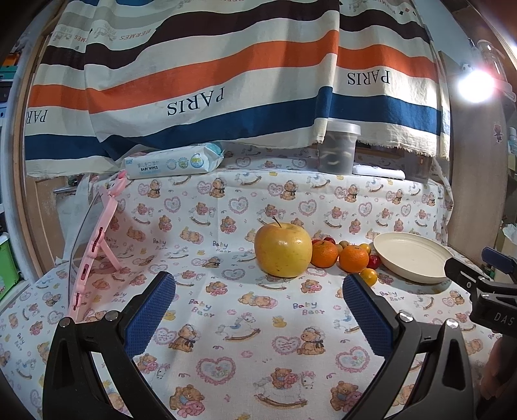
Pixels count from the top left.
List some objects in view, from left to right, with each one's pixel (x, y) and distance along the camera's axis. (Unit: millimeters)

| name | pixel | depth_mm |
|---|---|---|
| baby wipes pack | [205, 158] | 342 |
| yellow apple | [284, 250] | 266 |
| orange fruit | [325, 254] | 300 |
| clear plastic container | [336, 153] | 361 |
| orange fruit | [353, 258] | 280 |
| small yellow fruit | [369, 276] | 244 |
| small red fruit | [374, 261] | 290 |
| beige plate | [414, 258] | 298 |
| clear plastic container | [417, 167] | 370 |

